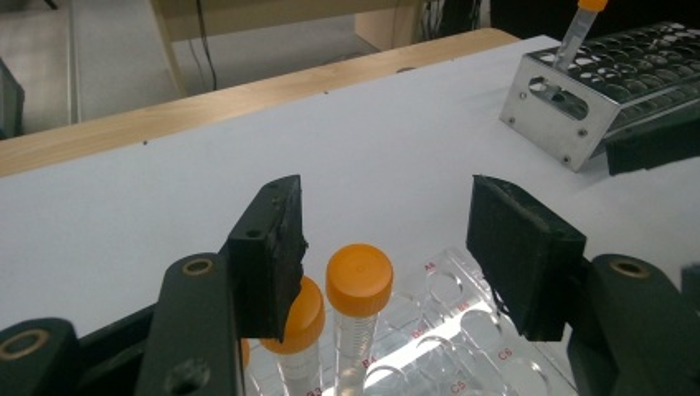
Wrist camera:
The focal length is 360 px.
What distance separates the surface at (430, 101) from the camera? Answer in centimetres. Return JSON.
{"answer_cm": 41.6}

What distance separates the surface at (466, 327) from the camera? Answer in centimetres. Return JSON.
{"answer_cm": 15.1}

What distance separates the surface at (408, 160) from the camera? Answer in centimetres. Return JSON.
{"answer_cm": 33.9}

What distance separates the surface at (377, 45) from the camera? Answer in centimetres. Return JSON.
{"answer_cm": 215.6}

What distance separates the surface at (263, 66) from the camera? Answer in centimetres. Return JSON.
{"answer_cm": 194.9}

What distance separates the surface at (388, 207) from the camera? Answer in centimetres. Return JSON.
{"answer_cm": 29.5}

